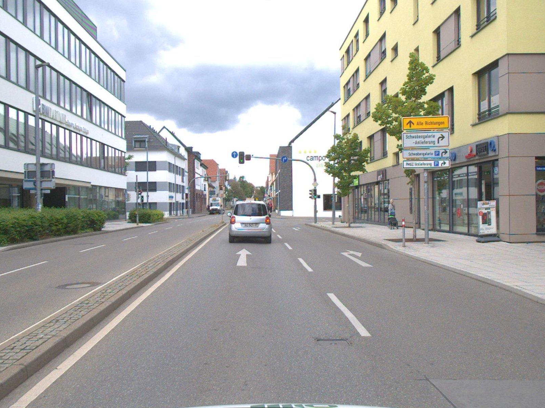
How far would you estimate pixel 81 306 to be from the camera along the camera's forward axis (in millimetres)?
7442

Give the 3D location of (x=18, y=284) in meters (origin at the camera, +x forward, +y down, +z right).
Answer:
(10.88, 1.53, -5.05)

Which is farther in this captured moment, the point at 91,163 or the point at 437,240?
the point at 91,163

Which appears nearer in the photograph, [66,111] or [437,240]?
[437,240]

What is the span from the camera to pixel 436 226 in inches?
1068

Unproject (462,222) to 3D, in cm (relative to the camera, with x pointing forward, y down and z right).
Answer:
(2443, 77, 841)

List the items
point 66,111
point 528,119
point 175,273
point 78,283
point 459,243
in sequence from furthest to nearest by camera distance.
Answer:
point 66,111, point 459,243, point 528,119, point 175,273, point 78,283

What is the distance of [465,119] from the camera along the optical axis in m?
22.4

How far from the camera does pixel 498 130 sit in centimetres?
1946

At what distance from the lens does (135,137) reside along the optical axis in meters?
79.1

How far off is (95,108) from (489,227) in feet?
125

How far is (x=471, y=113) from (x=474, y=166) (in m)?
1.99

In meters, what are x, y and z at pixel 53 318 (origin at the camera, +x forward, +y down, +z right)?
(6.60, 1.32, -2.64)

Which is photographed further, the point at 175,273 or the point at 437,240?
the point at 437,240

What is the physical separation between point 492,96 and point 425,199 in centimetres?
815

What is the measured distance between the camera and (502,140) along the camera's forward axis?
19067 mm

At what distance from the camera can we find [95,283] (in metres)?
10.6

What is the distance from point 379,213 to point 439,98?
13.9 metres

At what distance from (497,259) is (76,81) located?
35.8m

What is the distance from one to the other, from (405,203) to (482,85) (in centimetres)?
1076

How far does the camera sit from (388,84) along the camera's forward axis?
35169 mm

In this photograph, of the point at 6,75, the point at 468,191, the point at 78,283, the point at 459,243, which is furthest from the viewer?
the point at 6,75

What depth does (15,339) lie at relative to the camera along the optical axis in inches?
224
